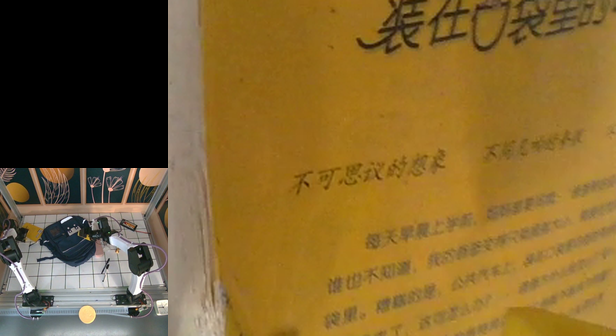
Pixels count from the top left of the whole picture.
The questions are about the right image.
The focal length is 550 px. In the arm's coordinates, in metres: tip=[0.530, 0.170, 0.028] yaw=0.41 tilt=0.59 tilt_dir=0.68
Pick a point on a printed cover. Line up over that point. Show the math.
Printed cover: at (457, 74)
Spot straight below the gripper: (322, 331)
Error right in the picture ≈ 0.026 m
Error up in the picture ≈ 0.042 m
Picture right, in the arm's axes = (cos(yaw), sin(yaw)) = (cos(0.41), sin(0.41)) = (0.917, 0.399)
Picture up, in the arm's axes = (-sin(yaw), cos(yaw)) = (-0.399, 0.917)
Move = error right * picture right + error up * picture up = 0.026 * (0.917, 0.399) + 0.042 * (-0.399, 0.917) = (0.007, 0.049) m
Goal = tip + move = (0.530, 0.170) + (0.007, 0.049) = (0.537, 0.219) m
Length of the move = sqrt(0.007^2 + 0.049^2) = 0.049 m
Lined up already (within 0.02 m)? 0.049 >= 0.02, so no
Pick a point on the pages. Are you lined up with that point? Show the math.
Pages: at (187, 212)
Spot straight below the gripper: (322, 331)
Error right in the picture ≈ -0.021 m
Error up in the picture ≈ 0.025 m
Picture right, in the arm's axes = (cos(yaw), sin(yaw)) = (cos(0.41), sin(0.41)) = (0.917, 0.399)
Picture up, in the arm's axes = (-sin(yaw), cos(yaw)) = (-0.399, 0.917)
Move = error right * picture right + error up * picture up = -0.021 * (0.917, 0.399) + 0.025 * (-0.399, 0.917) = (-0.029, 0.015) m
Goal = tip + move = (0.530, 0.170) + (-0.029, 0.015) = (0.501, 0.185) m
Length of the move = sqrt((-0.029)^2 + 0.015^2) = 0.033 m
Lined up (within 0.02 m)? 0.033 >= 0.02, so no
